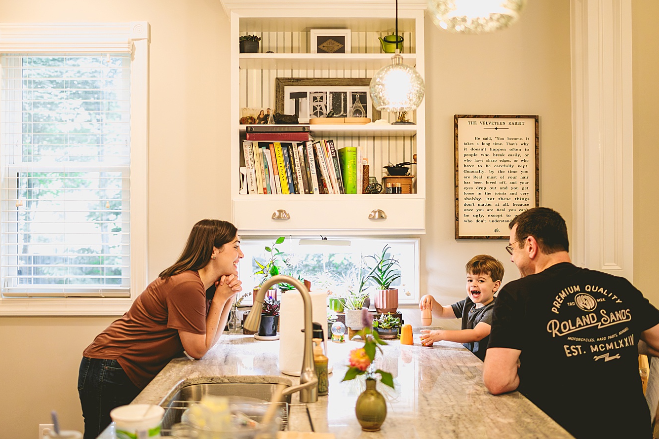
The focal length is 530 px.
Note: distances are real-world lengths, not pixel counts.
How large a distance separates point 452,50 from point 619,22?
2.94 ft

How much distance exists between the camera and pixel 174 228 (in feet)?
10.1

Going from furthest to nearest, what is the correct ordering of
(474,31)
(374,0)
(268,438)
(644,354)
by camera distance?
(374,0)
(644,354)
(474,31)
(268,438)

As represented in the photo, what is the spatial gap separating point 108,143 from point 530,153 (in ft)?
8.01

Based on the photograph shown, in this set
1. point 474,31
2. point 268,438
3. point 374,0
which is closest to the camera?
point 268,438

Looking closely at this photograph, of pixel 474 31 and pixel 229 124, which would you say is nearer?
pixel 474 31

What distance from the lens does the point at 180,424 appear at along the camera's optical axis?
1.17m

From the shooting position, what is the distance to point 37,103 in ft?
10.1

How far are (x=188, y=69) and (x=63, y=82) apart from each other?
72 cm

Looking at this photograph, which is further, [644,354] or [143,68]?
[143,68]

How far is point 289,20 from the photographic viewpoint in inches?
113

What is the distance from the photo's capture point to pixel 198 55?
3070mm

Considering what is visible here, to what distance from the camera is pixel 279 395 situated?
130 centimetres

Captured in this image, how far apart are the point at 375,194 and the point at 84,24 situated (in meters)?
1.89

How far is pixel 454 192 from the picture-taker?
3.09 metres

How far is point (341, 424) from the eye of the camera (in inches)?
58.2

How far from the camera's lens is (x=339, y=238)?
10.1ft

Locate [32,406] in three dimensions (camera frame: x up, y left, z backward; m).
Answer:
(-1.05, 1.66, -3.00)

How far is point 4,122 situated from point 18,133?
3.6 inches

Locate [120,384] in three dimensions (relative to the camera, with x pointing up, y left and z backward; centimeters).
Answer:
(-65, 82, -211)

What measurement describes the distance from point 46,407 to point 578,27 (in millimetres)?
3696

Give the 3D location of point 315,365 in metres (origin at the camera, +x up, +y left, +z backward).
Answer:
(-0.46, 0.05, -1.69)

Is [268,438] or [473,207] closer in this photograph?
[268,438]
